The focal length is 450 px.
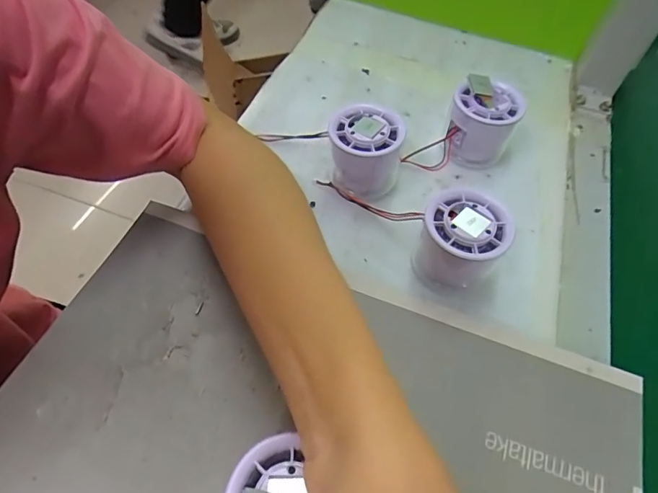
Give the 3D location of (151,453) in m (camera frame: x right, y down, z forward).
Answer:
(-0.099, 0.116, 0.251)

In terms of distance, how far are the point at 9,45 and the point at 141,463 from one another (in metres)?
0.225

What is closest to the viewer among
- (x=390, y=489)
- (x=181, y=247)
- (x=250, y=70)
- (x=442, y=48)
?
(x=390, y=489)

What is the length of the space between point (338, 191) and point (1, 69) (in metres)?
0.230

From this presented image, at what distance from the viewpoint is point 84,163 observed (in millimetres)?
272

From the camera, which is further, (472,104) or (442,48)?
(442,48)

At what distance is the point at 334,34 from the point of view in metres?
0.501

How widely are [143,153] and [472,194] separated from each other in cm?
21.6

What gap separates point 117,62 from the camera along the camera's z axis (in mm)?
259

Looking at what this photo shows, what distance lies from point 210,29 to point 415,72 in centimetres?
84.4

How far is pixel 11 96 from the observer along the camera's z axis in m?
0.228

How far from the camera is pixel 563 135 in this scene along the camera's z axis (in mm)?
433

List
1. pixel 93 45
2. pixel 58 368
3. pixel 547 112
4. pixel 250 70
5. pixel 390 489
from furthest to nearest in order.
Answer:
pixel 250 70 → pixel 547 112 → pixel 58 368 → pixel 93 45 → pixel 390 489

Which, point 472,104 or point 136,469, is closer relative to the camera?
point 136,469

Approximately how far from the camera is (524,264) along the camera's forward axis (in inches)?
13.71

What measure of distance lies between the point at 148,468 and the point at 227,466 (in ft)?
0.143

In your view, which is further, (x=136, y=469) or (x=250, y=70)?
(x=250, y=70)

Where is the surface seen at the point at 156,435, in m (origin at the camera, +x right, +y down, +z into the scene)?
(-0.097, 0.107, 0.255)

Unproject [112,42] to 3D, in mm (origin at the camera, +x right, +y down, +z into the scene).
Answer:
(-122, -116, 256)

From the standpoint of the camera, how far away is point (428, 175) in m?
0.394

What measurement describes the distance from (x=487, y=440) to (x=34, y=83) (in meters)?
0.316

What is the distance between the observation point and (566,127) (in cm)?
43.8

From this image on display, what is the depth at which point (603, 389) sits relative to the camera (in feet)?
0.933
